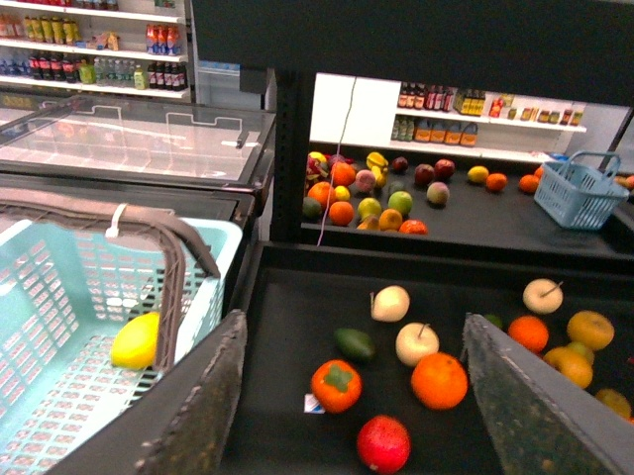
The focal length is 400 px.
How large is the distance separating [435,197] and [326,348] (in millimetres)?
847

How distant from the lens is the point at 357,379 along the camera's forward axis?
0.698m

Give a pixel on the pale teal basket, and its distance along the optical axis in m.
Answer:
(59,397), 0.496 m

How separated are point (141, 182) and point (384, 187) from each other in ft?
2.881

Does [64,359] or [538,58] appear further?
[64,359]

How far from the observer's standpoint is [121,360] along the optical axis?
503mm

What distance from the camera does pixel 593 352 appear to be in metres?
0.886

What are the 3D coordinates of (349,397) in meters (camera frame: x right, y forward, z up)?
(0.057, 0.678, -0.269)

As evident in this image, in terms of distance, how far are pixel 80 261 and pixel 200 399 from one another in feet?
1.847

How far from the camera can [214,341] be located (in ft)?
0.274

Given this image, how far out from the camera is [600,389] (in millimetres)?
802

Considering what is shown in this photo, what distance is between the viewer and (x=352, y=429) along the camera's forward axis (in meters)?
0.671

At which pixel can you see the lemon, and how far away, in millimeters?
[135,339], 510 millimeters

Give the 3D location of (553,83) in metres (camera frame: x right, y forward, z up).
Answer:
(0.248, 0.409, 0.165)

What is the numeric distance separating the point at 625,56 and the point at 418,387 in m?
0.564

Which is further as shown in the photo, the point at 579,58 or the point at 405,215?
the point at 405,215

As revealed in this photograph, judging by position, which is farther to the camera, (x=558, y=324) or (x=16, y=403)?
(x=558, y=324)

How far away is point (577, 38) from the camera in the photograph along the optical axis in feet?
1.240

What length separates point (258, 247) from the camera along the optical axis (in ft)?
3.240
